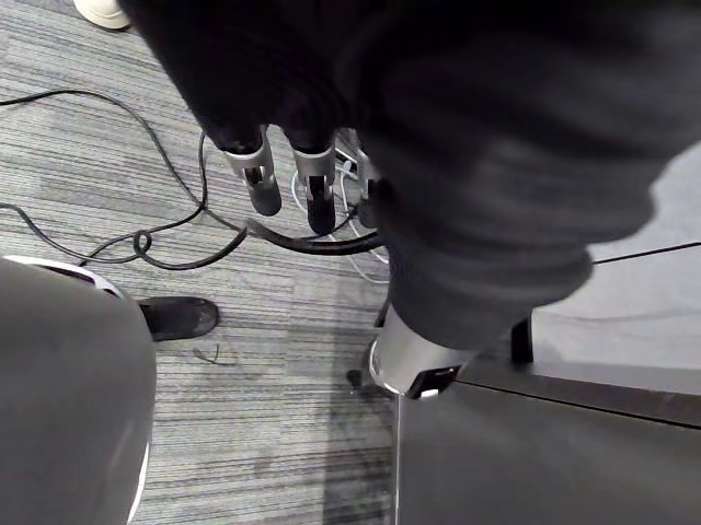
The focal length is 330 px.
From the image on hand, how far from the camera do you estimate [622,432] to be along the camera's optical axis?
0.636ft

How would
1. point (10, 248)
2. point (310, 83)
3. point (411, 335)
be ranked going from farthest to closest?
1. point (10, 248)
2. point (411, 335)
3. point (310, 83)

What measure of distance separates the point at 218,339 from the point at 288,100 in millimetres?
572

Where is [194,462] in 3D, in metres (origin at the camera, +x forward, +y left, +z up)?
(0.527, 0.265, -0.296)

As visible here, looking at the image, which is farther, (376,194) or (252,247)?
(252,247)

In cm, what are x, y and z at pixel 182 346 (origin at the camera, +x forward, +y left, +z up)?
(54.4, 29.4, -11.4)

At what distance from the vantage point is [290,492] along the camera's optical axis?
0.575 meters

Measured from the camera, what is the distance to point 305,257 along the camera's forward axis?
25.55 inches

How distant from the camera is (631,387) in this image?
0.192 metres

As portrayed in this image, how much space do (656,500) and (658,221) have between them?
0.586m

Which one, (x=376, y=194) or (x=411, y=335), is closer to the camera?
(x=376, y=194)

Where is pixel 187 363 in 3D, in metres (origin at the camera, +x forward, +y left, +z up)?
(0.543, 0.284, -0.143)

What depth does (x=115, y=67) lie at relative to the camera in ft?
1.896

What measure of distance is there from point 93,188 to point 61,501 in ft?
1.765

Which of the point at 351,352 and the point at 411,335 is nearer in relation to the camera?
the point at 411,335

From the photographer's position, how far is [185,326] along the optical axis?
525 millimetres

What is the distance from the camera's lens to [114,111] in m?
0.563

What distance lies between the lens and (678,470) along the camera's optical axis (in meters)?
0.166

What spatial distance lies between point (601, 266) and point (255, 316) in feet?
2.247

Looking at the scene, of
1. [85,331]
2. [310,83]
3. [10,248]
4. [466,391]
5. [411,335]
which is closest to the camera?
[310,83]

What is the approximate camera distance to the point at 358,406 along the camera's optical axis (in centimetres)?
64.6

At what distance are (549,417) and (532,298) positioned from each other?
0.224m

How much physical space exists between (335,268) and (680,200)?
2.024 ft
